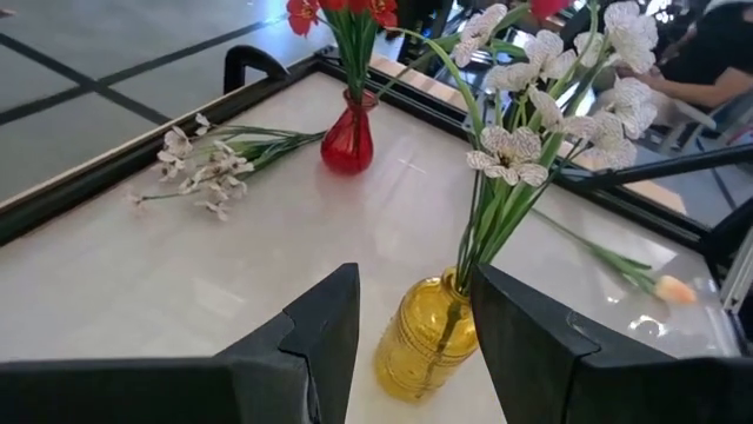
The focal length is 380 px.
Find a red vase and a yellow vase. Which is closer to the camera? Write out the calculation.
Red vase: at (346, 145), depth ~ 47.9 cm
Yellow vase: at (427, 343), depth ~ 26.6 cm
Compare the depths: 26.6 < 47.9
Closer to the camera: yellow vase
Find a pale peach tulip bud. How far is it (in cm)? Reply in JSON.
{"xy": [673, 290], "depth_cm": 49.5}
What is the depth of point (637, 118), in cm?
20.5
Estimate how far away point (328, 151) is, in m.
0.49
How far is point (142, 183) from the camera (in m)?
0.40
